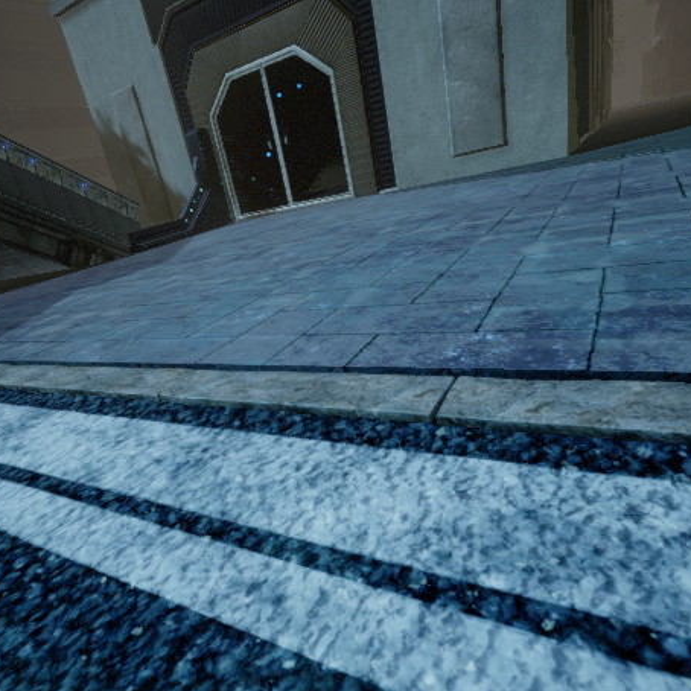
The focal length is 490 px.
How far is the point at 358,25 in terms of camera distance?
10.1 m

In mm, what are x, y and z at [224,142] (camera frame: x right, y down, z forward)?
(-3116, -5087, 12409)

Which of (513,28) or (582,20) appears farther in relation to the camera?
(582,20)

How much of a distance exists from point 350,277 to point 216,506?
2394mm

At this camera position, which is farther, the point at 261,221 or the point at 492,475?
the point at 261,221

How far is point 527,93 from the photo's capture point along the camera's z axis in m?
9.32

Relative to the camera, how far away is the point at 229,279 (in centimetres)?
447

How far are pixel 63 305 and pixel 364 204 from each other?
5.62 meters

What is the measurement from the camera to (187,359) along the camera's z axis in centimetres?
240

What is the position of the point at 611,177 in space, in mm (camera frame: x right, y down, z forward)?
(2729, -1727, 5535)

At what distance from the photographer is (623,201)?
4071mm

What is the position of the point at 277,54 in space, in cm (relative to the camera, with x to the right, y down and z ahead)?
(-153, -626, 1089)

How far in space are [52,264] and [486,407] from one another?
1079 cm

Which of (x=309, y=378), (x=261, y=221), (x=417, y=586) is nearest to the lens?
(x=417, y=586)

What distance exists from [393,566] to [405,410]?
0.64 metres

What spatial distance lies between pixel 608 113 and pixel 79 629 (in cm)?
3050

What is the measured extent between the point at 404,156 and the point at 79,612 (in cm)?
1074

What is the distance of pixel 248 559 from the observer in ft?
3.51

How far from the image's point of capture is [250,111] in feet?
38.7

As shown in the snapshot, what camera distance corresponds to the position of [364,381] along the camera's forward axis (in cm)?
184

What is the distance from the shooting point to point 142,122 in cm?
1309

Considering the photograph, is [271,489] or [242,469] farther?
[242,469]

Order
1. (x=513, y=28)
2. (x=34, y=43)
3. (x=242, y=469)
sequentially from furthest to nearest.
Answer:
(x=34, y=43), (x=513, y=28), (x=242, y=469)
